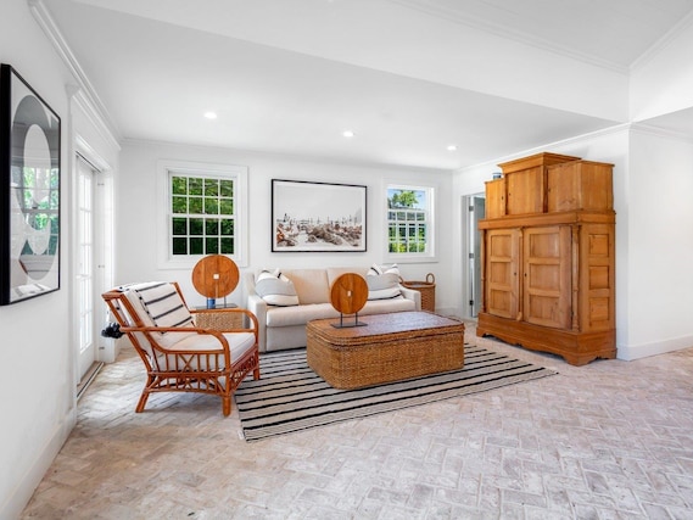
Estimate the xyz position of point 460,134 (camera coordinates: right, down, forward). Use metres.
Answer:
(1.34, -1.46, 4.50)

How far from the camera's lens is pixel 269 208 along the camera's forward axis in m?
5.48

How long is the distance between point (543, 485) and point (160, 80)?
12.4 ft

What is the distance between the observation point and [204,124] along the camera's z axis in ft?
13.9

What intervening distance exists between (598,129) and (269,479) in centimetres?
464

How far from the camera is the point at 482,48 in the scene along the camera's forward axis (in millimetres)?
3304

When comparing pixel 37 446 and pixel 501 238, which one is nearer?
pixel 37 446

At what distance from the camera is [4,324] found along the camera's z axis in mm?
1785

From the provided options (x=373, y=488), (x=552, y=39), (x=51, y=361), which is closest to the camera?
(x=373, y=488)

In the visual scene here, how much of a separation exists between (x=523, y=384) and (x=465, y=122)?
266 cm

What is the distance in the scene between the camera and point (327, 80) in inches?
123

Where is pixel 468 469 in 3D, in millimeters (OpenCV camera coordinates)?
(662, 1135, 2088)

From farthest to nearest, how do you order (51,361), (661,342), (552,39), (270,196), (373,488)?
(270,196), (661,342), (552,39), (51,361), (373,488)

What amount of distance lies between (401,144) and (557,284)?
2463mm

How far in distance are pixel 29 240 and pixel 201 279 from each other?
2400 millimetres

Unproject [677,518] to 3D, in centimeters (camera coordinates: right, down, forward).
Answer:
(147, 114, 167)

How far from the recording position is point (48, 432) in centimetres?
227

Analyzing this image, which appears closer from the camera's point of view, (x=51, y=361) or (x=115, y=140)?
(x=51, y=361)

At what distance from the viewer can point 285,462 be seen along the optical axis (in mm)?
2210

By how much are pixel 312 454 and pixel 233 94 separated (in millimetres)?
2919

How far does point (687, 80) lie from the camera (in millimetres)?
3536

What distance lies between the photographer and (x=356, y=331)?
339 centimetres
